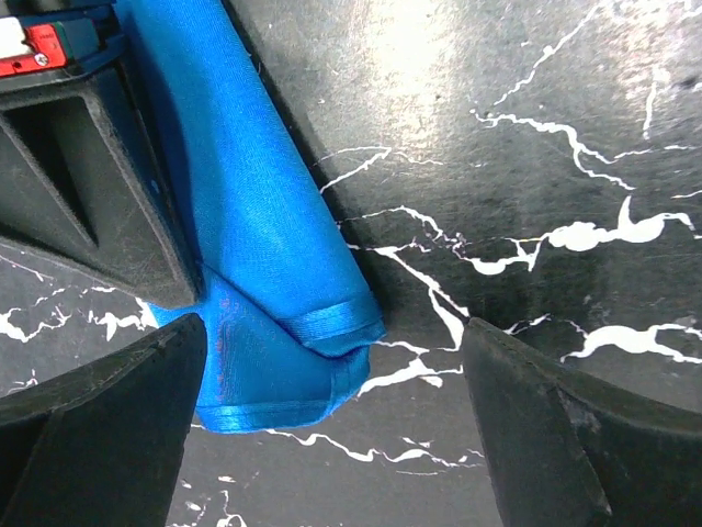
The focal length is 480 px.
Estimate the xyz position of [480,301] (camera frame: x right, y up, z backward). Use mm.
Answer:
(41, -12, -152)

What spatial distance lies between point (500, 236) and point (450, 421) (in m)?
0.068

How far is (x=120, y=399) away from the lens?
91mm

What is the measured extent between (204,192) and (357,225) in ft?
0.165

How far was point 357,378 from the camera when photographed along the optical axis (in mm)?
158

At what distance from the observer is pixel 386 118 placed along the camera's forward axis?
14.5 centimetres

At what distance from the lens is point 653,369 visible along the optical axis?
0.142m

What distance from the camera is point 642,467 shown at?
2.46 inches

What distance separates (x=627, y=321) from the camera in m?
0.141

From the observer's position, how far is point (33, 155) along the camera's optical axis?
117 millimetres

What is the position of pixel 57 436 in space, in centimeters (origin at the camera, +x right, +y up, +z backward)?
(-4.5, -2.7, -7.1)

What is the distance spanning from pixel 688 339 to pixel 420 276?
7.9 centimetres

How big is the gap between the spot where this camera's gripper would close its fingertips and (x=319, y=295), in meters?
0.010

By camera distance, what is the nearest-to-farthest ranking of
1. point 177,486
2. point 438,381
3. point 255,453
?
1. point 438,381
2. point 255,453
3. point 177,486

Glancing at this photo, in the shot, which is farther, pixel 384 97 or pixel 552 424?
pixel 384 97

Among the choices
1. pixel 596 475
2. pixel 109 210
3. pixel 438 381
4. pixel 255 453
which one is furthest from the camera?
pixel 255 453

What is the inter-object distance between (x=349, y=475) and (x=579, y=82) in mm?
158

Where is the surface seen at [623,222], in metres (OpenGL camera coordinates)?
(0.076, 0.012, -0.134)

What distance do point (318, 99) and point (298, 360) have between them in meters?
0.083

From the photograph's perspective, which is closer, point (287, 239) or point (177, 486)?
point (287, 239)

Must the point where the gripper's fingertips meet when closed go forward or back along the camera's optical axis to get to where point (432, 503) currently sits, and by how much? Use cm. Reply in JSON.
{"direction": "forward", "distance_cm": 3.0}

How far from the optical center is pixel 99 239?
0.142m

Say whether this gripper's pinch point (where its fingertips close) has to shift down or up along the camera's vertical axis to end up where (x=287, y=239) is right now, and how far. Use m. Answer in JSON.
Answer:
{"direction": "up", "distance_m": 0.026}

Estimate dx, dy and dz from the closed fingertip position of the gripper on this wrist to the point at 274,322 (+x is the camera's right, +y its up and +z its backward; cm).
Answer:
(-1.9, 0.0, -0.5)

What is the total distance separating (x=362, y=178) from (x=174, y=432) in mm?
92

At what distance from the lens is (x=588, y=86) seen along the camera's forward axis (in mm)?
127
